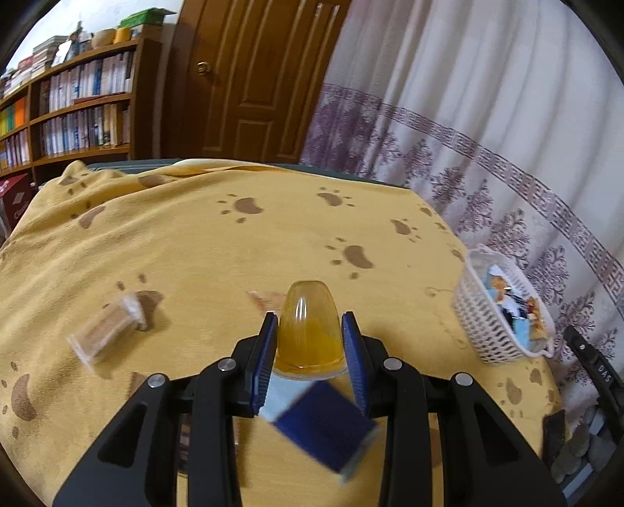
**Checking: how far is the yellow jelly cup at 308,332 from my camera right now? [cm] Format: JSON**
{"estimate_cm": 10.7}

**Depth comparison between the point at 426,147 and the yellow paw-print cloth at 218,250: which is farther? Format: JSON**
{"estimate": "point at 426,147"}

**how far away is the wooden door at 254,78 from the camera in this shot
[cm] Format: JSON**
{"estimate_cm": 91.8}

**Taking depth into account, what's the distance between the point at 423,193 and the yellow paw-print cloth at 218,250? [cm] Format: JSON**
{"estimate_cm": 52.8}

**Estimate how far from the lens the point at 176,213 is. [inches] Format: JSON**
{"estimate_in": 10.4}

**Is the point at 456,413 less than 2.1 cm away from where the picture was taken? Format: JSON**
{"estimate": false}

